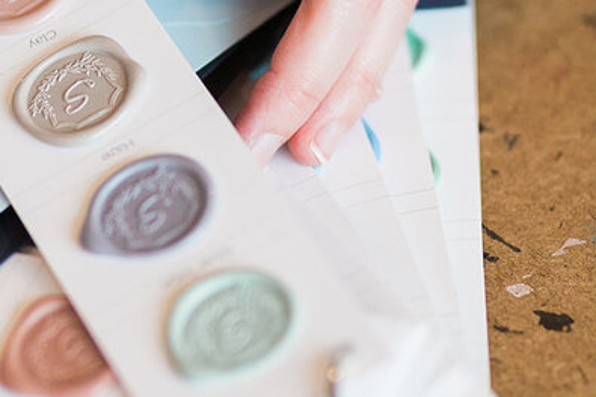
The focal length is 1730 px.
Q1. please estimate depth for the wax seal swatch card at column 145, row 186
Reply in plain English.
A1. Looks like 30.7 centimeters.

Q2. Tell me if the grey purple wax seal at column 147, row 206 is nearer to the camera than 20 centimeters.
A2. Nope.

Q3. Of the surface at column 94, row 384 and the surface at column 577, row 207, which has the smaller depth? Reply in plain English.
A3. That would be the surface at column 94, row 384.

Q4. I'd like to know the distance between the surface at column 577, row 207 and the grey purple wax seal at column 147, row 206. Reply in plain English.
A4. Best guess: 9.3 centimeters.

